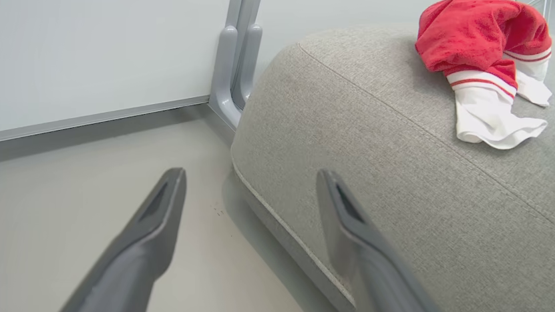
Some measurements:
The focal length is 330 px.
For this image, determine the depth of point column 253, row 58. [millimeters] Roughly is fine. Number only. 735
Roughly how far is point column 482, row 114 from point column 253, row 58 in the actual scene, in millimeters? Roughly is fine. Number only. 515
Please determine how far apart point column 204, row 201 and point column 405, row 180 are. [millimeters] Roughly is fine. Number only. 372
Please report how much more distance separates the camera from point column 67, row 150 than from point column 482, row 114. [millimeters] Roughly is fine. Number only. 252
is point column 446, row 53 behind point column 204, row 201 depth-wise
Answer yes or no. No.
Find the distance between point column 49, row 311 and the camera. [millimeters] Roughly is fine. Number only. 375
